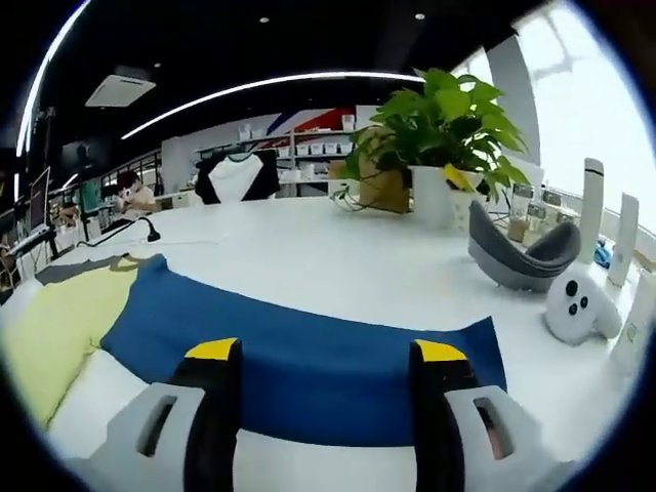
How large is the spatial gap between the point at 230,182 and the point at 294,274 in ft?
3.124

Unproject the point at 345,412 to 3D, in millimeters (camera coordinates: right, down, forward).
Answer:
(11, 86, 86)

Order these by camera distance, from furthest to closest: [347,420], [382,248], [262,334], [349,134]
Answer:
[349,134] > [382,248] > [262,334] > [347,420]

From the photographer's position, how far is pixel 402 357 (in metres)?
0.120

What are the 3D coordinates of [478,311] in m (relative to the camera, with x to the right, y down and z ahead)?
(0.139, 0.060, 0.154)

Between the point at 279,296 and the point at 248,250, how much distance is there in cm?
14.9

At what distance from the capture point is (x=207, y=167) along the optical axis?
1000 mm

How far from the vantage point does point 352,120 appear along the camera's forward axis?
433.0cm

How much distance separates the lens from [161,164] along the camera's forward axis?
4.780m

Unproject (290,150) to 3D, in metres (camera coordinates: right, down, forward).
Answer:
(-0.802, -2.192, 4.618)

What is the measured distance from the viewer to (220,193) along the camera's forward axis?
99.8 centimetres

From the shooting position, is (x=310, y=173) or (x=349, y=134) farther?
(x=349, y=134)

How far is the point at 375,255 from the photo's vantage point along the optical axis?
0.947 feet

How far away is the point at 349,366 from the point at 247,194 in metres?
1.017

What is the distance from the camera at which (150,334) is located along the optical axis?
126mm

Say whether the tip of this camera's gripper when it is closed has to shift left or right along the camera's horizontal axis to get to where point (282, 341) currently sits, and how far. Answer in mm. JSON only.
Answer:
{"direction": "left", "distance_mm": 41}

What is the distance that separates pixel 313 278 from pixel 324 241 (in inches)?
4.88

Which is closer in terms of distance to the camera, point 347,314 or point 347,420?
point 347,420

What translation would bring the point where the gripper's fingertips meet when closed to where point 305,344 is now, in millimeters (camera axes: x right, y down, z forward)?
(-25, 13, 9)

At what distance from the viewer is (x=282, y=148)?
4681mm

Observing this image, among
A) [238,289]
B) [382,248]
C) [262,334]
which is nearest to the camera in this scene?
[262,334]

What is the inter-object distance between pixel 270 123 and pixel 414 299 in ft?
18.615

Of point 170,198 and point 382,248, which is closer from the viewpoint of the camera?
point 382,248

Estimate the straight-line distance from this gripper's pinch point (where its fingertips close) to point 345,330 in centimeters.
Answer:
2.4

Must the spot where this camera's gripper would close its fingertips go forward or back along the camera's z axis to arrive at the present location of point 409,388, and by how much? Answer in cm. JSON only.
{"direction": "back", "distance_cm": 3.3}

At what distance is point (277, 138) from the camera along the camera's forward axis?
4.735m

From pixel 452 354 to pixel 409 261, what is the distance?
0.189 metres
